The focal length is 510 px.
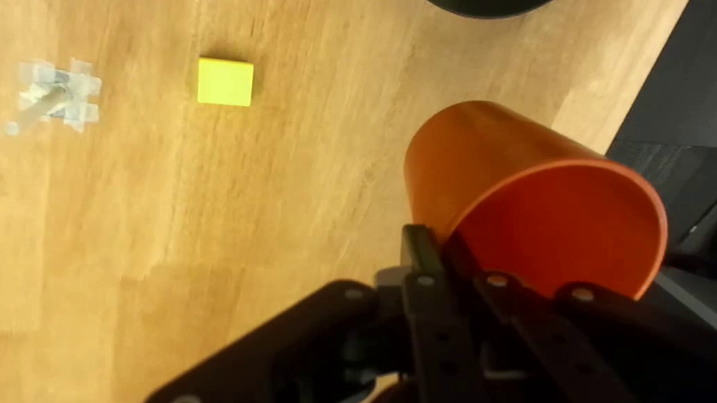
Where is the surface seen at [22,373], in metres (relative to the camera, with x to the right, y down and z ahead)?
(-0.283, 0.145, 0.421)

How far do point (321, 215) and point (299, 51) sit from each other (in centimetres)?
13.7

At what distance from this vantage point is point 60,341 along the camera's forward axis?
0.416 meters

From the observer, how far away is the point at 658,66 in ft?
2.527

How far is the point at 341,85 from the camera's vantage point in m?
0.381

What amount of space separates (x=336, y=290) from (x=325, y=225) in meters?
0.316

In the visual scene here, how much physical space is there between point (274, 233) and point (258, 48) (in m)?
0.152

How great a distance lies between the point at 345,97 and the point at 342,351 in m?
0.289

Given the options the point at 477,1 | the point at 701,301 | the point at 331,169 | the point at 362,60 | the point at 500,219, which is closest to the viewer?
the point at 500,219

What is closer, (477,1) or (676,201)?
(477,1)

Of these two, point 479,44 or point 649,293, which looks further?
point 649,293

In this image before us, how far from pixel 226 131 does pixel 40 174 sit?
13.1cm

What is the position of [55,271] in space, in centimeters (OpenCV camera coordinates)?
(-23.4, 5.4, 38.6)

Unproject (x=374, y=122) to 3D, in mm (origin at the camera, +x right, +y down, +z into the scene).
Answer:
(12, -62, 403)

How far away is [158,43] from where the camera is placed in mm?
331

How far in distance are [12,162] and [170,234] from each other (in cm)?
11.8

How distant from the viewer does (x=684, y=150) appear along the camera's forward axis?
1.551 metres

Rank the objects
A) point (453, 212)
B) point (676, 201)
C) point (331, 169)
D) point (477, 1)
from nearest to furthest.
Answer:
point (453, 212) → point (477, 1) → point (331, 169) → point (676, 201)

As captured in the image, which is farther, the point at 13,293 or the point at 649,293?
the point at 649,293

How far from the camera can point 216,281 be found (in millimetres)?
431

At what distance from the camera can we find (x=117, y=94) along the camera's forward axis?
1.110 feet

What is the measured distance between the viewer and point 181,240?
0.404 meters

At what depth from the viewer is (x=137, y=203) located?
37.9cm
